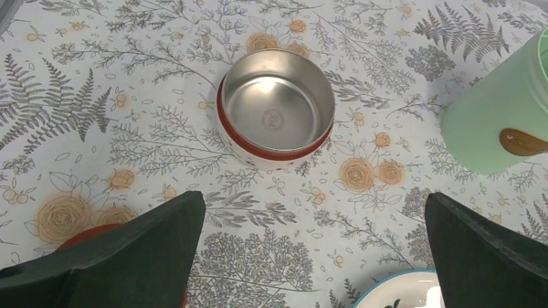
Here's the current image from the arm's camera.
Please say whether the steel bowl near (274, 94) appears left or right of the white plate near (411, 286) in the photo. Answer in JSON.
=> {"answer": "left"}
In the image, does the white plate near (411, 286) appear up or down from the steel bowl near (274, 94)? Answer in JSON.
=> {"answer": "down"}
